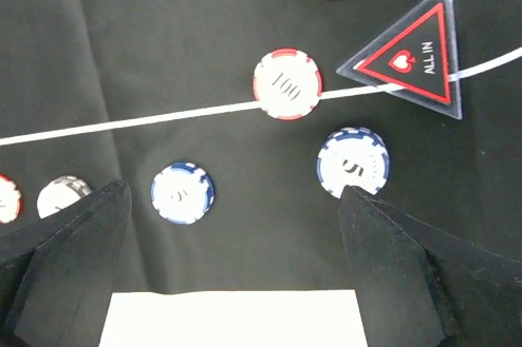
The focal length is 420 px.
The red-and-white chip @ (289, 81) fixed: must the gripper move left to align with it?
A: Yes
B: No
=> B
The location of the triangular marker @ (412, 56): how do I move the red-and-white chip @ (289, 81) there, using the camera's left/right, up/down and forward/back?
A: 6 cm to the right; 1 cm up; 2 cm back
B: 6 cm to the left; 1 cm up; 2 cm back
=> A
